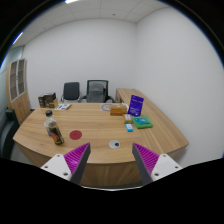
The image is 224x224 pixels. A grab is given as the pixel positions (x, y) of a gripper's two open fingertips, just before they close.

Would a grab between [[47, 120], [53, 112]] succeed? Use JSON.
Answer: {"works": true}

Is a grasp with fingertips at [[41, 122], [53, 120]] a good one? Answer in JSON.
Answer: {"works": false, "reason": "misses"}

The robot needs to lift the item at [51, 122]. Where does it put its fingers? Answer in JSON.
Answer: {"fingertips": [[44, 118], [55, 115]]}

